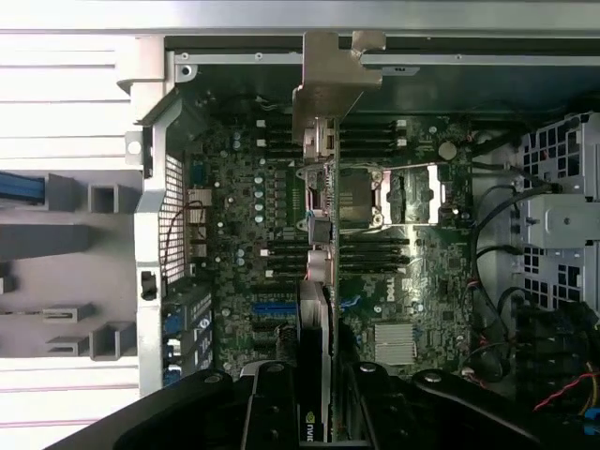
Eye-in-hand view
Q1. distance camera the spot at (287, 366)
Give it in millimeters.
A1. 109 mm

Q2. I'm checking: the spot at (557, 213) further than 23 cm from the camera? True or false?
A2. true

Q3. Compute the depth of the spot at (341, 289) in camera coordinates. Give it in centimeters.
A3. 40.2 cm

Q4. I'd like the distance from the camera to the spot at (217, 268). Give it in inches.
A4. 15.6 in

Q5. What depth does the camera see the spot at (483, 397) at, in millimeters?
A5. 90 mm

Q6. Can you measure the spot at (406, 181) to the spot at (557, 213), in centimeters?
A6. 14.0 cm

